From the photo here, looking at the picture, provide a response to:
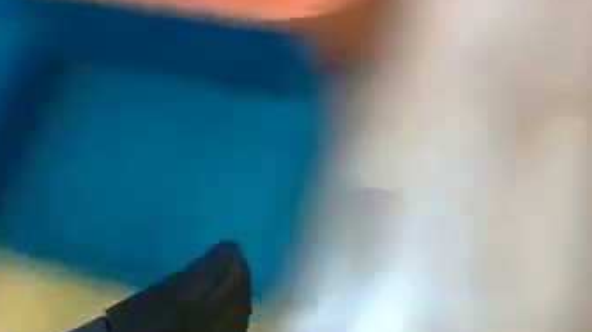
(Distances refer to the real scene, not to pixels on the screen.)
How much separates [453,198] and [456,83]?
0.213ft

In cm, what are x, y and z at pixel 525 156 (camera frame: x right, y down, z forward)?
(12.0, -0.5, 28.5)

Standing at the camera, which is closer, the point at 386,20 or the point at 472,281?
the point at 472,281

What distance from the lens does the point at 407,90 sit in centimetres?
31.1

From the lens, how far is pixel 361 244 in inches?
11.48

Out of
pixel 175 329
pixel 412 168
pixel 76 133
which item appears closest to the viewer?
pixel 175 329

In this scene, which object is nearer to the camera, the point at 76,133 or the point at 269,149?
the point at 269,149

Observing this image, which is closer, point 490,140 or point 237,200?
point 490,140

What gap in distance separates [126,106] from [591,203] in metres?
0.260

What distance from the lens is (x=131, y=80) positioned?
35.1 cm

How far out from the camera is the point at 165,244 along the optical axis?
315mm

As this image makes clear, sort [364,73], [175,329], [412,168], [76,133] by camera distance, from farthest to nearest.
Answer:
[76,133]
[364,73]
[412,168]
[175,329]

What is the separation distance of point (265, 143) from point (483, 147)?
0.117m

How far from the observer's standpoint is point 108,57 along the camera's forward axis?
0.349 metres

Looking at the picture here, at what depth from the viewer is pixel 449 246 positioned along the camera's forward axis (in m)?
0.281

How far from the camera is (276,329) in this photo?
0.289 meters

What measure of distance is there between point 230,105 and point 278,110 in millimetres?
28

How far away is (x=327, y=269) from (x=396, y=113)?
91 millimetres

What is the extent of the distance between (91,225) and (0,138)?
0.232 feet

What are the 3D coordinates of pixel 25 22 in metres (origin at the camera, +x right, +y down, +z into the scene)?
(-0.145, -0.079, 0.336)

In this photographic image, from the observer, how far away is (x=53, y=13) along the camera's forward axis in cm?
32.2

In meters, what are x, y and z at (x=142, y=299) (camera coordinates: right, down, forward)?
(-0.021, 0.019, 0.083)

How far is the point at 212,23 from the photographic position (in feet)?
0.879
